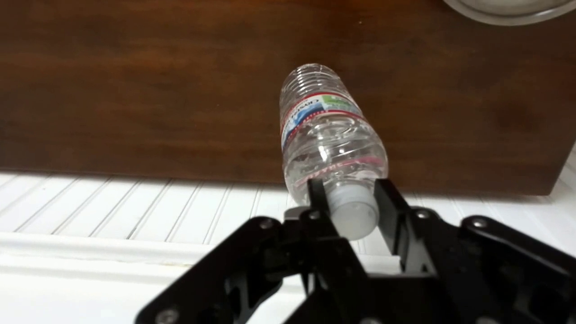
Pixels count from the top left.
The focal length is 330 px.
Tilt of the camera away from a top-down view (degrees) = 30
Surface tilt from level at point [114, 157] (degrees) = 0
